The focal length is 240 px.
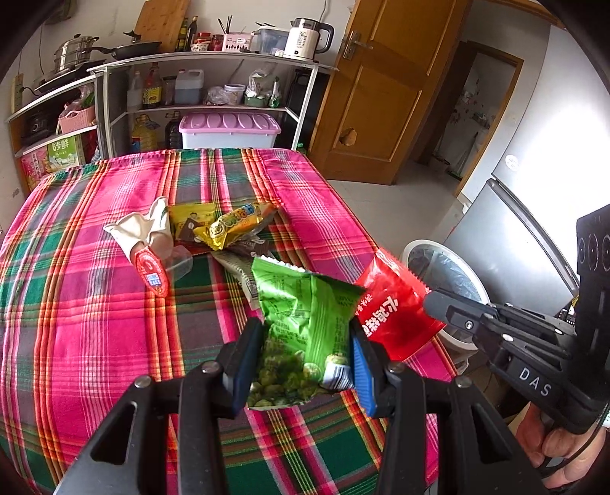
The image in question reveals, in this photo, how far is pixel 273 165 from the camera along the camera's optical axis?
384 mm

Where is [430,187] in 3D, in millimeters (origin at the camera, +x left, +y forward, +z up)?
(-1333, 2076, 763)

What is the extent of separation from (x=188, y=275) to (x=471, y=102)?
381.4 cm

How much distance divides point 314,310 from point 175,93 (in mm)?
1440

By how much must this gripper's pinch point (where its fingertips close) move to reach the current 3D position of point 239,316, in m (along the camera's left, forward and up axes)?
(0.053, 0.064, -0.013)

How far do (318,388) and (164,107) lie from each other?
146.2 cm

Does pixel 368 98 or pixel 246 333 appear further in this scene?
pixel 368 98

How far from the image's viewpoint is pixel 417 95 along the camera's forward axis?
3.669ft

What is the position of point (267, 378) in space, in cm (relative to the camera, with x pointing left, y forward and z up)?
(1.5, 9.4, -5.2)

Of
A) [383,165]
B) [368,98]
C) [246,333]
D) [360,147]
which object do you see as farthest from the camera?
[383,165]

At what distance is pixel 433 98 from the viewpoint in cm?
114.5

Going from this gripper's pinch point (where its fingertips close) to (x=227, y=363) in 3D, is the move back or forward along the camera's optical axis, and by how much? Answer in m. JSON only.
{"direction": "back", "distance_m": 0.051}

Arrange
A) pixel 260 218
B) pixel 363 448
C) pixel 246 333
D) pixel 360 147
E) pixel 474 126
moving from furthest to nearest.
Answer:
pixel 474 126 → pixel 360 147 → pixel 260 218 → pixel 363 448 → pixel 246 333

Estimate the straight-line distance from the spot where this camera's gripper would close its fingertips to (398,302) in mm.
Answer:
79

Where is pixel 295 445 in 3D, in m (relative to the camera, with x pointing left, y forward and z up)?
(0.004, 0.132, -0.134)

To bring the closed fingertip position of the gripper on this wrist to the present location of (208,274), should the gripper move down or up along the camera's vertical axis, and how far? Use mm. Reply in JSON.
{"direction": "up", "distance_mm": 22}

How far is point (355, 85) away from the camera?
3.271 ft

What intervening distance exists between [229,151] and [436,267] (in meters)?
0.490

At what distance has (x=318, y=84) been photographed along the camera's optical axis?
1.024m

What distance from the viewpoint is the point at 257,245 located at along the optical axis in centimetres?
24.1

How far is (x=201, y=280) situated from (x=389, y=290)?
166 mm

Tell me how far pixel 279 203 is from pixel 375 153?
140.3cm

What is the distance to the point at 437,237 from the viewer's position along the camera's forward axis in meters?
1.443

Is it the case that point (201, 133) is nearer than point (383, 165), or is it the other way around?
point (201, 133)

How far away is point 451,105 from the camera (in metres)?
2.007

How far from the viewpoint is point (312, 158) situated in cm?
132.0

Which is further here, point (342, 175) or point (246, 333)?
point (342, 175)
